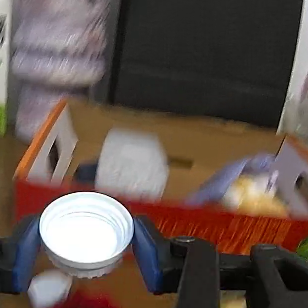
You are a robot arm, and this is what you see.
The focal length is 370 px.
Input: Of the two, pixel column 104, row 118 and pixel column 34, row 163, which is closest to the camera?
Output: pixel column 34, row 163
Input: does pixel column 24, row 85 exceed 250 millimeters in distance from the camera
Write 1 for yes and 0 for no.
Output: 1
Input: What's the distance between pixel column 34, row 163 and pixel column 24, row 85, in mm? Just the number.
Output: 214
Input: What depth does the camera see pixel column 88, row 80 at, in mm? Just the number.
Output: 484
